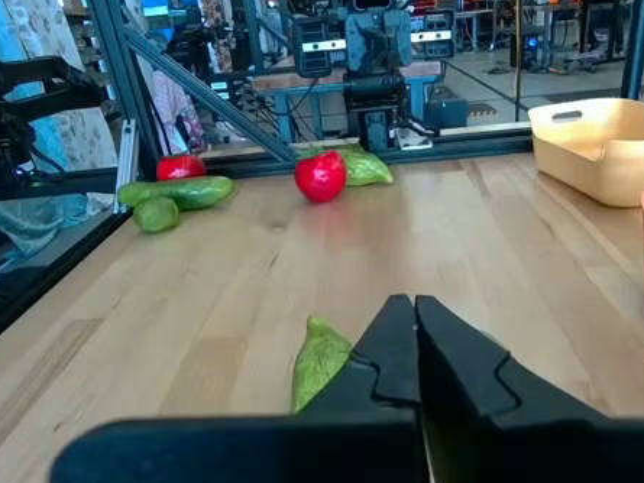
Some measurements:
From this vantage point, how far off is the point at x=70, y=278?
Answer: About 51.8 centimetres.
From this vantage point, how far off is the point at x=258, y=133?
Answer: About 74.6 centimetres.
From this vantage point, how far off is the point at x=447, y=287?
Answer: About 39.7 centimetres.
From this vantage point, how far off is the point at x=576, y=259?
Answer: About 40.5 centimetres.
